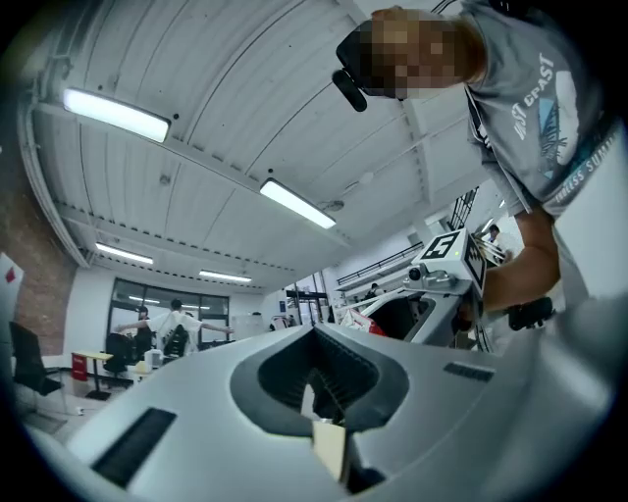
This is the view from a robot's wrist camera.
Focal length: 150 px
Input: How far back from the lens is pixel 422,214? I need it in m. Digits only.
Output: 2.749
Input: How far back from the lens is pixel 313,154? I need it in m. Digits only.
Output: 1.550
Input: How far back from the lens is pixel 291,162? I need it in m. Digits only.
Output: 1.588
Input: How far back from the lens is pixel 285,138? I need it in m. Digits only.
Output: 1.325
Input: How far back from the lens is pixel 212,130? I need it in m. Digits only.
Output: 1.034
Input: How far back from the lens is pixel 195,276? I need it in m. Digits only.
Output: 3.702
